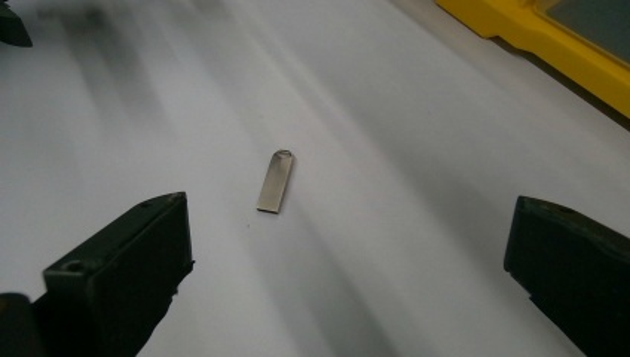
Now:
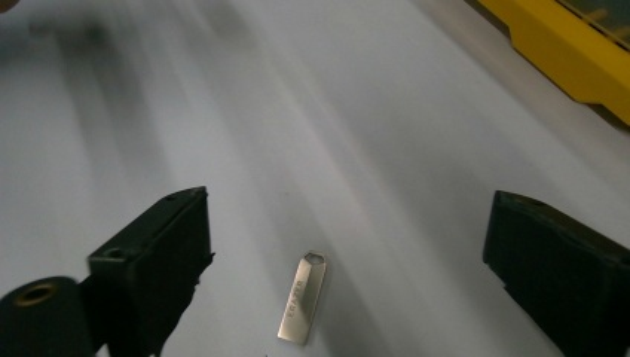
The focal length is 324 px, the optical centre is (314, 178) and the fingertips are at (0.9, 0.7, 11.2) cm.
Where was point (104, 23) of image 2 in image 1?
[102, 6]
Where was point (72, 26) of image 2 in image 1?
[74, 9]
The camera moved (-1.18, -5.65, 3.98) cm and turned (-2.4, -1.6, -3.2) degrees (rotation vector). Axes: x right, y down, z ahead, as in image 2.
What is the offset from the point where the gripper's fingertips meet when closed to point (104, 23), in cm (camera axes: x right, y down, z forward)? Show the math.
In image 1: (102, 6)
Lens distortion: small
Without the rotation = (102, 6) rotated by (2.4, 1.6, 3.2) degrees = (120, -20)
Parallax in y = -20 − 23 = -43 px
Pixels from centre = -20 − 178 = -198 px
Depth = (focal length × move down − pixels from centre × move ahead) ÷ parallax = (324 × (-5.65) − (-198) × 3.98) ÷ (-43) = (-1830.6 − (-788.04)) ÷ (-43) = -1042.56 ÷ (-43) = 24.2 cm
Right of the camera ≈ -15.8 cm
Down from the camera ≈ -11.7 cm
From the fingertips = (right, down, depth) − fingertips = (-15.8, -11.7, 24.2) − (0.9, 0.7, 11.2) = (-16.7, -12.4, 13.0) cm
Between the fingers? no
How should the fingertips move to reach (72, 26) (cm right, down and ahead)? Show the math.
In image 1: (74, 9)
Lens distortion: small
Without the rotation = (74, 9) rotated by (2.4, 1.6, 3.2) degrees = (92, -18)
Parallax in y = -18 − 26 = -44 px
Pixels from centre = -18 − 178 = -196 px
Depth = (focal length × move down − pixels from centre × move ahead) ÷ parallax = (324 × (-5.65) − (-196) × 3.98) ÷ (-44) = (-1830.6 − (-780.08)) ÷ (-44) = -1050.52 ÷ (-44) = 23.9 cm
Right of the camera ≈ -18.1 cm
Down from the camera ≈ -11.3 cm
From the fingertips = (right, down, depth) − fingertips = (-18.1, -11.3, 23.9) − (0.9, 0.7, 11.2) = (-19.0, -12.0, 12.7) cm
Between the fingers? no
